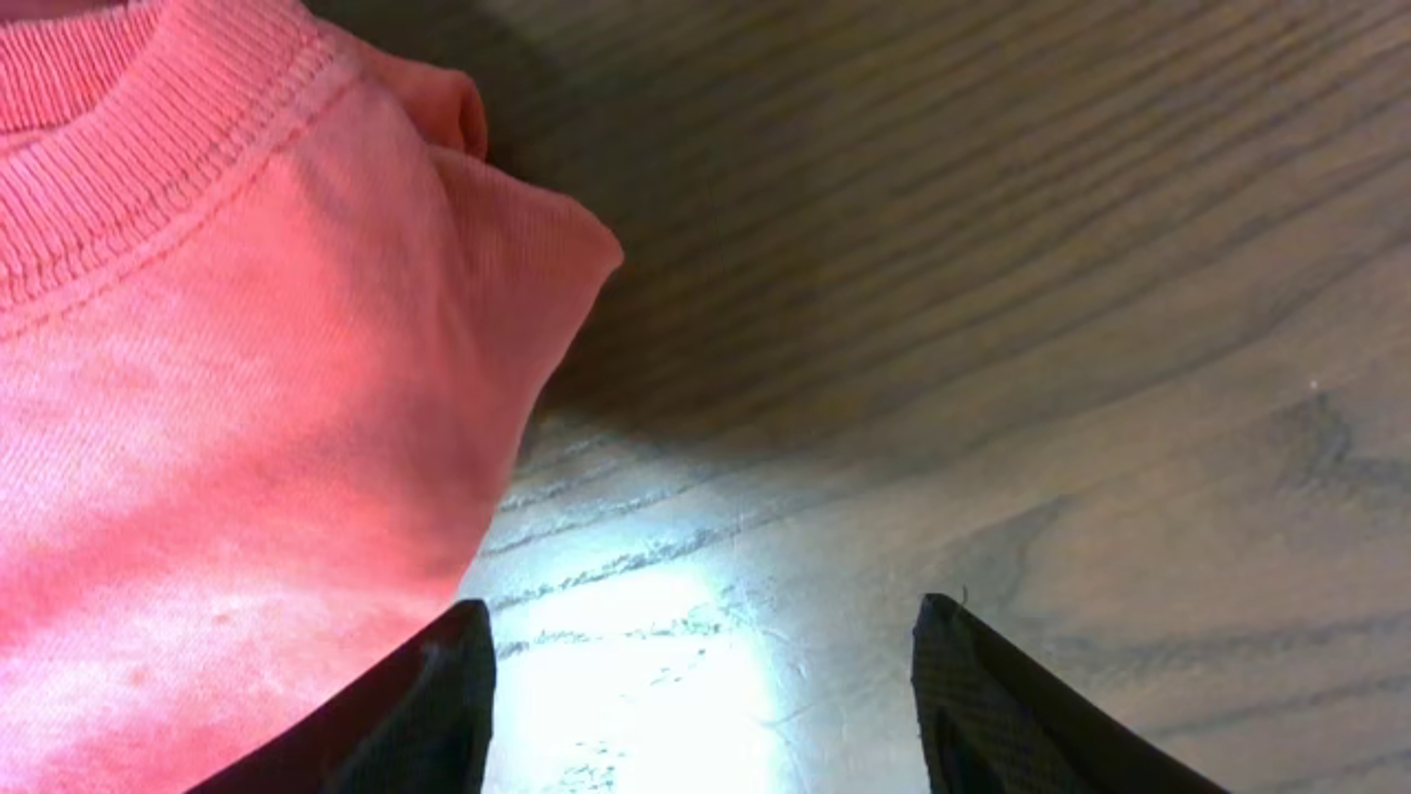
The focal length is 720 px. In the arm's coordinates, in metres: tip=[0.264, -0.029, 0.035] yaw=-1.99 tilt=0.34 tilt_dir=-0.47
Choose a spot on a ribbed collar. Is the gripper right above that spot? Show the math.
Ribbed collar: pixel (155, 78)
Where the gripper would land: (695, 545)
Gap right in the picture ≈ -0.071 m
Gap up in the picture ≈ 0.076 m
Picture right, in the arm's axes = (cos(yaw), sin(yaw)) = (cos(-1.99), sin(-1.99)) = (-0.407, -0.913)
Picture up, in the arm's axes = (-sin(yaw), cos(yaw)) = (0.913, -0.407)
Move = gap right × picture right + gap up × picture up = -0.071 × (-0.407, -0.913) + 0.076 × (0.913, -0.407) = (0.098, 0.034) m
Goal = tip + move = (0.264, -0.029) + (0.098, 0.034) = (0.362, 0.005) m
Length of the move = √(0.098² + 0.034²) = 0.104 m
Lined up (within 0.02 m)? 0.104 ≥ 0.02, so no
